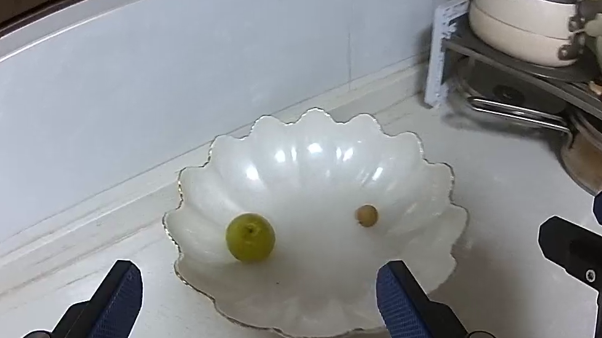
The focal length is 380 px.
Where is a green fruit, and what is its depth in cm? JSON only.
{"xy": [251, 238], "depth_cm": 35.0}
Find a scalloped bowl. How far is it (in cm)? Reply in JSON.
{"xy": [305, 174], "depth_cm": 45.0}
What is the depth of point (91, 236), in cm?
40.7
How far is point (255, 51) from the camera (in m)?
0.411
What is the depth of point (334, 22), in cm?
44.3
